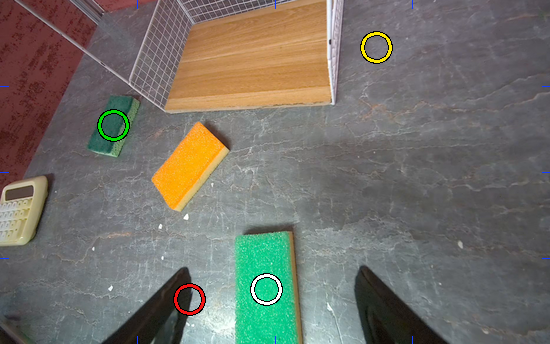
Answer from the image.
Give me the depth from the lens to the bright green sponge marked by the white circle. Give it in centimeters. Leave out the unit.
21.8
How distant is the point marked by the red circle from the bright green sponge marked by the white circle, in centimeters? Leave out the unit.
14.0
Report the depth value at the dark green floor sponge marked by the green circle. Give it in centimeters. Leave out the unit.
37.6
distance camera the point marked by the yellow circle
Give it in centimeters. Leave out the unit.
27.5
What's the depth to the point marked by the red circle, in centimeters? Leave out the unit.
9.5
